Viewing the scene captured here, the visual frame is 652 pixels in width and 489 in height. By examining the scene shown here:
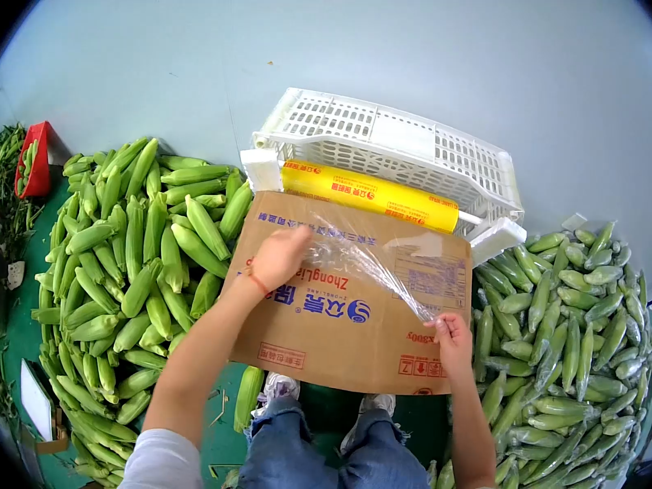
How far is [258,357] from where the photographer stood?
0.375m

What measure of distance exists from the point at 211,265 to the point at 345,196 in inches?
15.64

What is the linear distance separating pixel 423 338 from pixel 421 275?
12.3cm

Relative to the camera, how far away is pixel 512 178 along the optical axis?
15.76 inches

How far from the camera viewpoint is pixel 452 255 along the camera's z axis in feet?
1.623

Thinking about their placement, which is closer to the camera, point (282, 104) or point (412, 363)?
point (412, 363)

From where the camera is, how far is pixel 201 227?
61.8 centimetres

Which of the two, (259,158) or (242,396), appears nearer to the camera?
(259,158)

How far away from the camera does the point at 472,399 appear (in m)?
0.300

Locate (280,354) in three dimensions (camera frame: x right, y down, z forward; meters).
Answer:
(-0.076, 0.179, 0.379)

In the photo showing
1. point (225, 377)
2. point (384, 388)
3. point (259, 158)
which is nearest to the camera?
point (384, 388)

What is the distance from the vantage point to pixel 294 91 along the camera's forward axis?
45.6 cm

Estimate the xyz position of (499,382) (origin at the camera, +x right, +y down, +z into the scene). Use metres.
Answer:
(0.487, 0.396, 0.507)

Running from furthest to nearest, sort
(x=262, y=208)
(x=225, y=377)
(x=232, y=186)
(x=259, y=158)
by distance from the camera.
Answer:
(x=232, y=186)
(x=225, y=377)
(x=262, y=208)
(x=259, y=158)

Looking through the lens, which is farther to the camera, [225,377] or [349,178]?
[225,377]

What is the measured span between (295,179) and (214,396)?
0.625 m

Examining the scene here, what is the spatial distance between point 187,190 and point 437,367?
0.797 m

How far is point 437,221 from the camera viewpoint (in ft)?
1.728

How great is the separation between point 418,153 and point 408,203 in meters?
0.144

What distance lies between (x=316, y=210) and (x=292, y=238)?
0.144 m

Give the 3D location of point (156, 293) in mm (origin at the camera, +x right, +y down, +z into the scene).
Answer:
(-440, 124, 533)

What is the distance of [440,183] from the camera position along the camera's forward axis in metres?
0.558

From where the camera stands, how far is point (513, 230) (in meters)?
0.375
